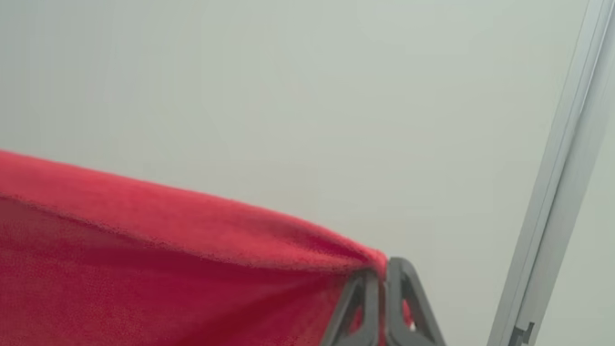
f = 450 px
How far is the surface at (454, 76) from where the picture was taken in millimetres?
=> around 619mm
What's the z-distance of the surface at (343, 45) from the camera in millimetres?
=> around 657mm
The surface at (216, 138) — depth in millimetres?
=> around 705mm
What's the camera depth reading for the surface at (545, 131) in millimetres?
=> around 590mm
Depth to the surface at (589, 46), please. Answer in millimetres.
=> around 571mm
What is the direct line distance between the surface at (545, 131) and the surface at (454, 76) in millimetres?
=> around 146mm
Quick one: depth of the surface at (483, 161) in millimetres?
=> around 611mm
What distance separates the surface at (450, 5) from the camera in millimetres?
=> around 619mm
